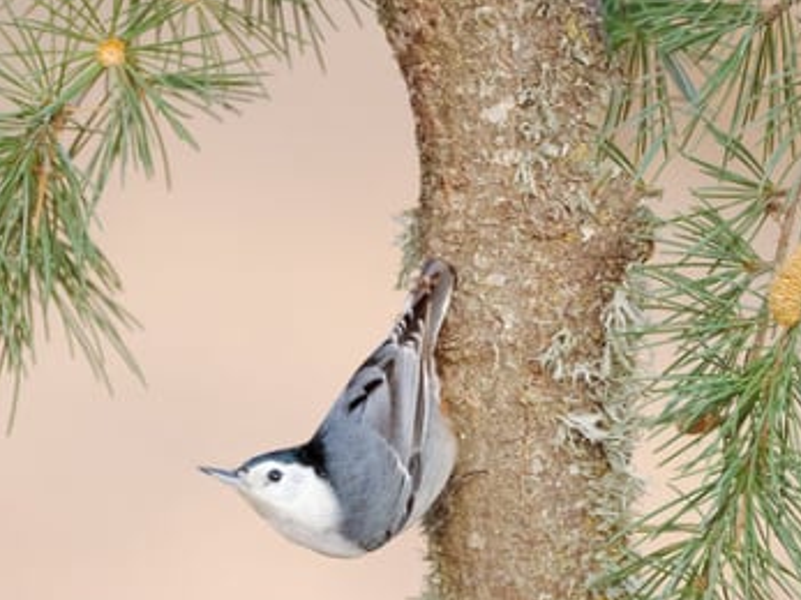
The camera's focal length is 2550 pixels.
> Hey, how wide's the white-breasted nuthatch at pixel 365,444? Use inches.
2.2
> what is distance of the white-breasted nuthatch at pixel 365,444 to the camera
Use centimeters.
104.0
